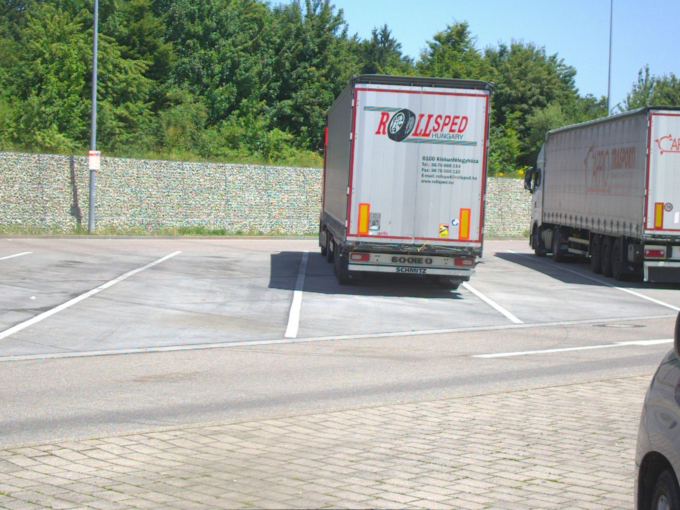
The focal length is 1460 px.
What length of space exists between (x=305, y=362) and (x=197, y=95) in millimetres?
39552

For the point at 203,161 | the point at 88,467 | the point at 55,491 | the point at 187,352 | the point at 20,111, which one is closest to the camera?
the point at 55,491

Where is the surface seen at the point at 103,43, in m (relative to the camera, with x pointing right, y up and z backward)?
(-8.53, 7.61, -52.53)

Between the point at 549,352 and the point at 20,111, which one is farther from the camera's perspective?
the point at 20,111

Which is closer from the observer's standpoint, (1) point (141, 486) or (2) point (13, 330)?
(1) point (141, 486)

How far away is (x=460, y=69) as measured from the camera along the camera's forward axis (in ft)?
229

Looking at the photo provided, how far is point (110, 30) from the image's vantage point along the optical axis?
4780 centimetres

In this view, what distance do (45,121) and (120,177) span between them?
3.40 m

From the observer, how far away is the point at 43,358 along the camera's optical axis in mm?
15839

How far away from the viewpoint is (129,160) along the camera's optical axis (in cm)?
4974

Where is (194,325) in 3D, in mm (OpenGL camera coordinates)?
(-2000, -961, -19995)

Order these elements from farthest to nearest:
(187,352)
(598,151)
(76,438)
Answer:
1. (598,151)
2. (187,352)
3. (76,438)

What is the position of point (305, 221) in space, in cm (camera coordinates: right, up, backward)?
(-130, 126, -5514)

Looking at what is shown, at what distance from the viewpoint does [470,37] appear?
69.8m

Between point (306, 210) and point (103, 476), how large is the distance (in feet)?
157

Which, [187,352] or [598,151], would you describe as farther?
[598,151]

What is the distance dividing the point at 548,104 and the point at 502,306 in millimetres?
46755

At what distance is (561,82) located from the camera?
7126 centimetres

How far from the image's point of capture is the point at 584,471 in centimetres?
840

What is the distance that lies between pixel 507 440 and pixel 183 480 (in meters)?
2.56

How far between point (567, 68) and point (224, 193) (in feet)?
88.3

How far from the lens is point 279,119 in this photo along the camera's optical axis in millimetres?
58248

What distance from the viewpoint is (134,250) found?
39118 mm
